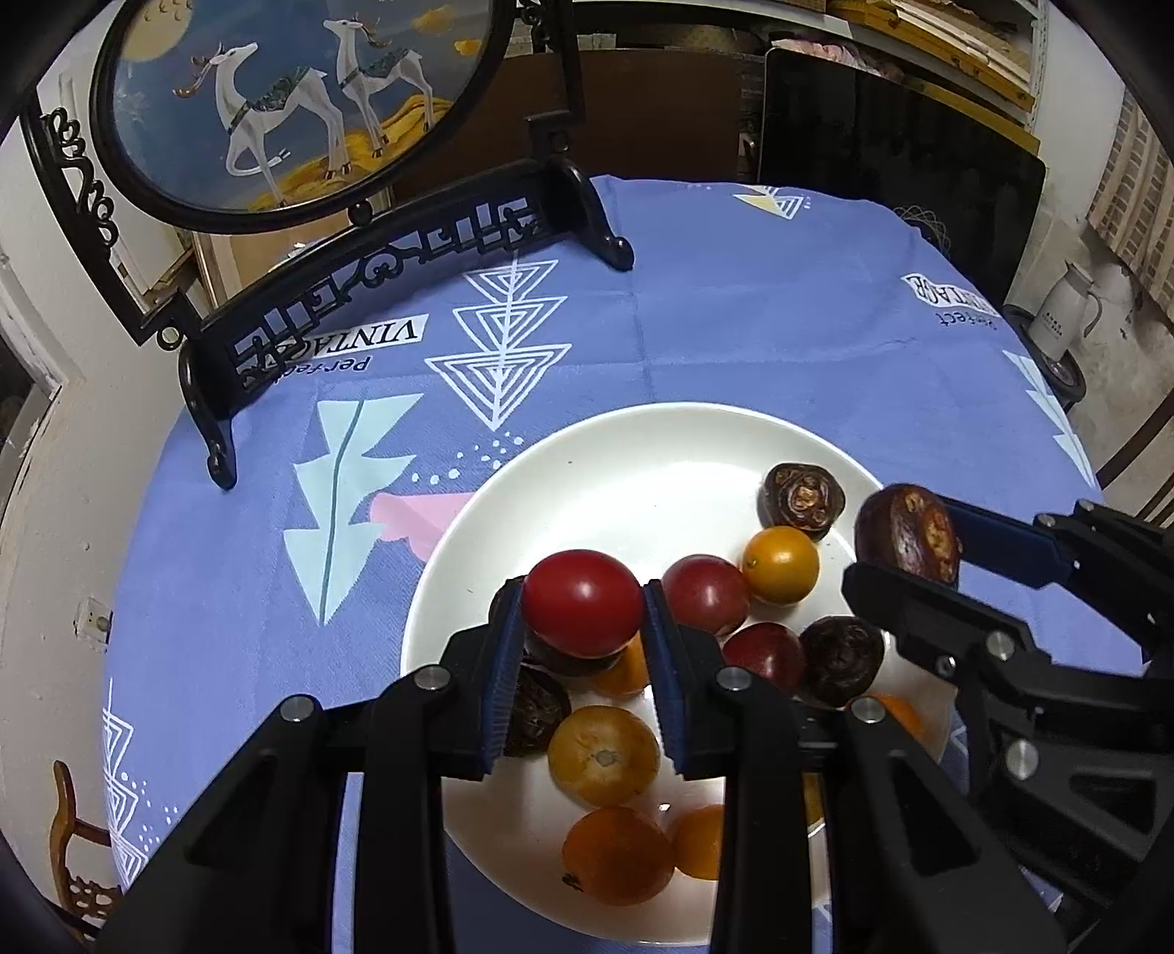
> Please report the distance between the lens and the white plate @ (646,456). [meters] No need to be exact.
0.23 m
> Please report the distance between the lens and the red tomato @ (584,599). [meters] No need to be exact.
0.10 m
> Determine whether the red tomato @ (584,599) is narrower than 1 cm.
Nope
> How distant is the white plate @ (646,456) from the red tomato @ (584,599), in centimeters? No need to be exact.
14 cm
